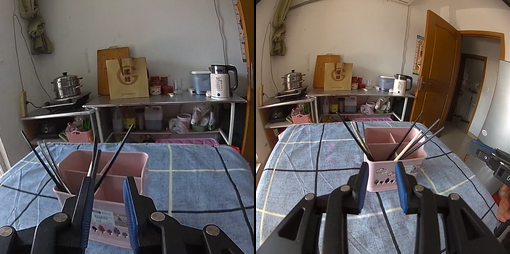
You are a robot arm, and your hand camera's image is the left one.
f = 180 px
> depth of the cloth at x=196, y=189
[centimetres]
roughly 38 centimetres
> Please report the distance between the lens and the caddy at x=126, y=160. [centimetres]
roughly 31 centimetres
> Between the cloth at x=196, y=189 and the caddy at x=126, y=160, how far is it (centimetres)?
roughly 20 centimetres
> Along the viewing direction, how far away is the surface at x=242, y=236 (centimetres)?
roughly 23 centimetres
